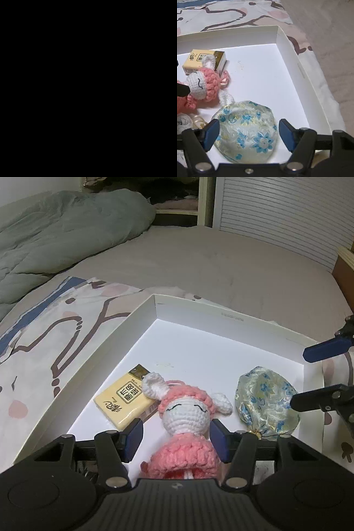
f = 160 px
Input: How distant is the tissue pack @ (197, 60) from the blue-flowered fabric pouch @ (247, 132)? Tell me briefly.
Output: Just about 17cm.
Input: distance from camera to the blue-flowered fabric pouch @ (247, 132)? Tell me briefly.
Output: Looks like 20cm.
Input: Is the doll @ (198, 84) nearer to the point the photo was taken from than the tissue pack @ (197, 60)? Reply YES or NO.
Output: YES
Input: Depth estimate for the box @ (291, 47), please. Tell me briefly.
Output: 29cm from the camera.
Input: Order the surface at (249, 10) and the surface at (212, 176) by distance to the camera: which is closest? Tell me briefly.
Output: Should be the surface at (212, 176).
